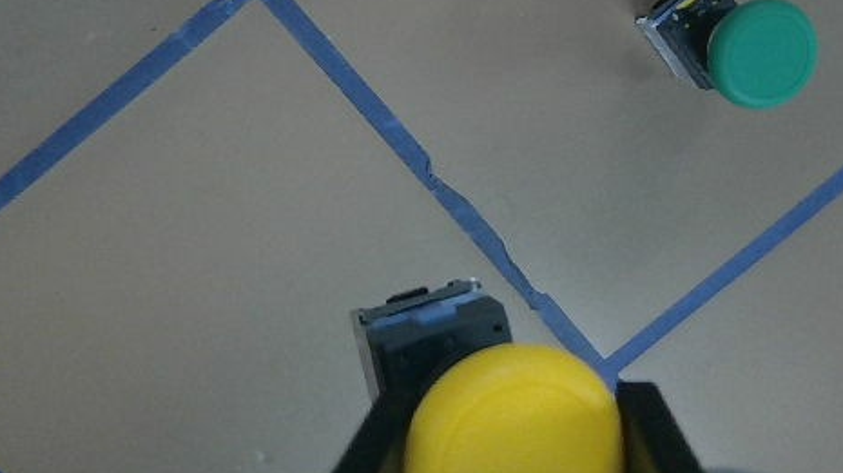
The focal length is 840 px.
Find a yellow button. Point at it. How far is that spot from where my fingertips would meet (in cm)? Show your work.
Where the fingertips would meet: at (509, 435), depth ~ 16.0 cm
Yellow button: at (513, 435), depth ~ 13.9 cm
Ahead = object depth - fingertip depth = 13.9 - 16.0 = -2.1 cm
Right of the fingertips ~ -0.1 cm
Down from the fingertips ~ -0.8 cm
Distance = sqrt(ahead**2 + right**2 + down**2) = sqrt((-2.1)**2 + (-0.1)**2 + (-0.8)**2) = 2.2 cm
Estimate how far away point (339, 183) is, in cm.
36.0
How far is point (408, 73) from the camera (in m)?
0.35
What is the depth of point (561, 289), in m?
0.38
